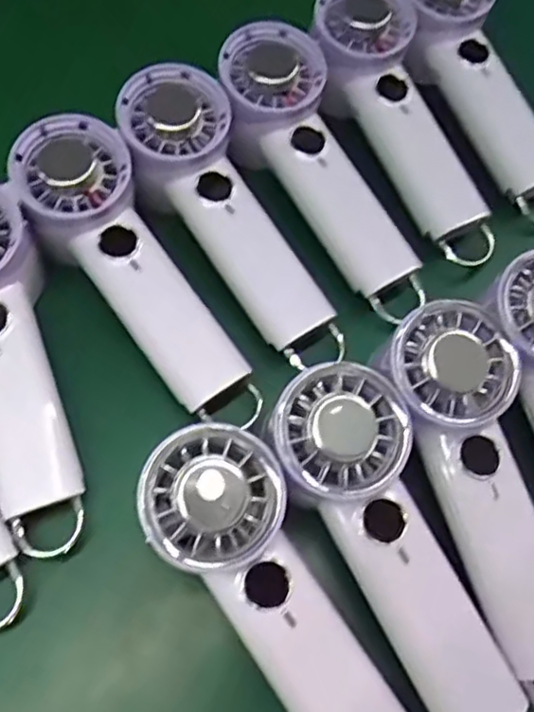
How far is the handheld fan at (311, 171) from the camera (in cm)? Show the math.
Endpoints: (251, 22), (393, 324)
Actual size ≈ 19.4 cm
Size in pixels = √((393 − 251)² + (324 − 22)²) = 334 px
Focal length ≈ 660 px
Depth = focal length × actual size / size in pixels = 660 × 19.4 / 334 = 38.3 cm
